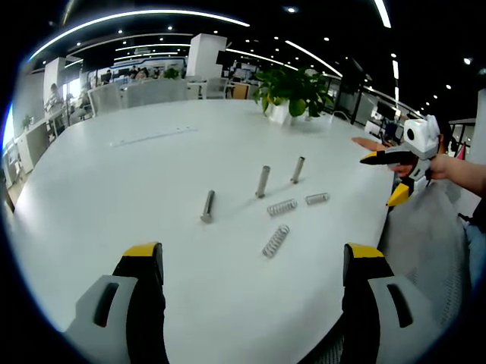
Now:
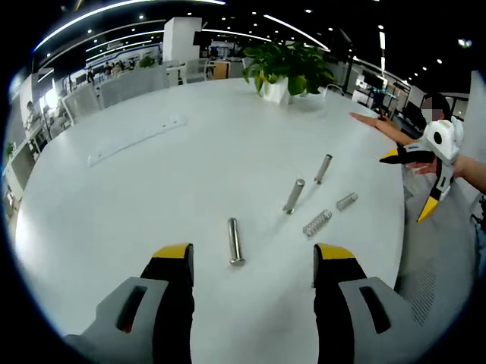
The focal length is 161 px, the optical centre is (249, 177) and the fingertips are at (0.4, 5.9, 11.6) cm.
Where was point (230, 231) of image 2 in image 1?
[208, 197]
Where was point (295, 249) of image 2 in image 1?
[257, 221]
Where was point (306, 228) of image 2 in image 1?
[269, 209]
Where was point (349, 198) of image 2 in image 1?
[320, 196]
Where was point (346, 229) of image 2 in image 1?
[311, 220]
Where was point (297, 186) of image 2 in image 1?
[264, 171]
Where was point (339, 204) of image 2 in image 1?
[309, 199]
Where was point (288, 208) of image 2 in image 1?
[259, 193]
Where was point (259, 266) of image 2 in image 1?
[224, 226]
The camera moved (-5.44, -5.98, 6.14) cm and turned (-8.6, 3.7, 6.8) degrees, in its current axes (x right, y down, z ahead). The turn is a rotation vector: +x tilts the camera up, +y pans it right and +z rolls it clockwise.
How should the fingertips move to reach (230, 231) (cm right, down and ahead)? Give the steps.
Same point in image 1: (208, 197)
Lens distortion: small
With the camera's turn undone = (208, 197) rotated by (8.6, -3.7, -6.8) degrees = (198, 178)
Disparity in y = 178 − 231 = -53 px
Pixels from centre = 178 − 177 = 1 px
Depth = (focal length × move down − pixels from centre × move ahead) / disparity = (161 × (-5.98) − 1 × 6.14) / (-53) = (-962.78 − 6.14) / (-53) = -968.92 / (-53) = 18.3 cm
Right of the camera ≈ -2.2 cm
Down from the camera ≈ 6.4 cm
Offset = (right, down, depth) − fingertips = (-2.2, 6.4, 18.3) − (0.4, 5.9, 11.6) = (-2.6, 0.5, 6.7) cm
Between the fingers? no
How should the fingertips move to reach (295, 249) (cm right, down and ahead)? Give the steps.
Same point in image 1: (257, 221)
Lens distortion: too large to triangulate
Depth ≈ 18.2 cm
Right of the camera ≈ 5.8 cm
Down from the camera ≈ 9.0 cm
Offset = (right, down, depth) − fingertips = (5.8, 9.0, 18.2) − (0.4, 5.9, 11.6) = (5.4, 3.1, 6.6) cm
Between the fingers? no
